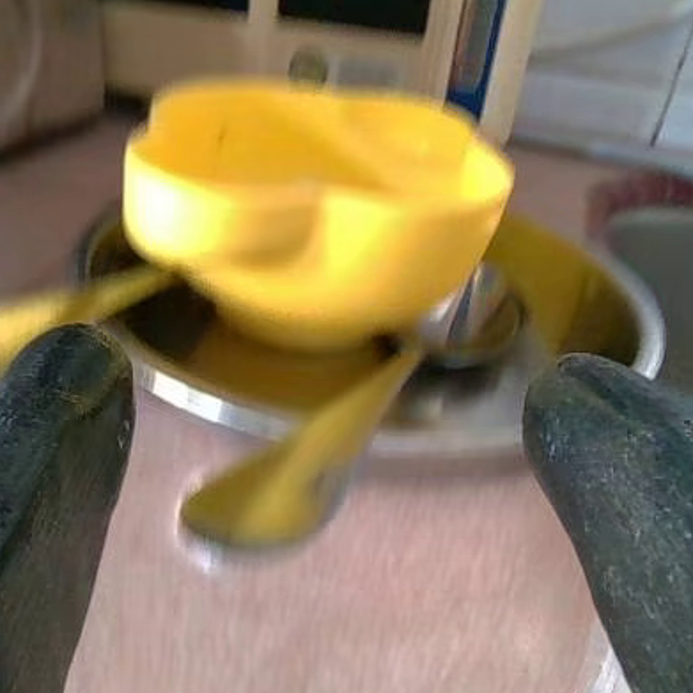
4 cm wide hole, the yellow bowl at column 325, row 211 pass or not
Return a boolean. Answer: false
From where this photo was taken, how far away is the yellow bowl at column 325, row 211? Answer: The camera is 16.5 cm from the yellow bowl at column 325, row 211.
